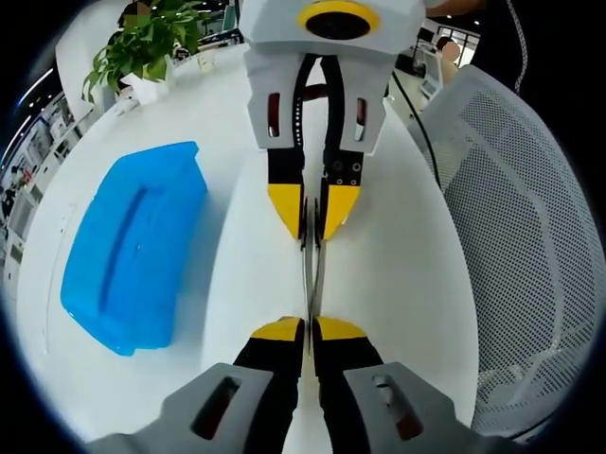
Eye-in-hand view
Measured in 3D, the distance from point (348, 151) to the tweezers at (311, 274) is 8.7cm.
Given the tweezers at (311, 274) and point (436, 220), the farther one from the lens is point (436, 220).
The straight-line distance between point (216, 76) and point (255, 118) is 54.2cm.
The range from the camera to point (400, 319) is 12.3cm.
The estimated depth of point (348, 151) from the camera is 11.3cm.
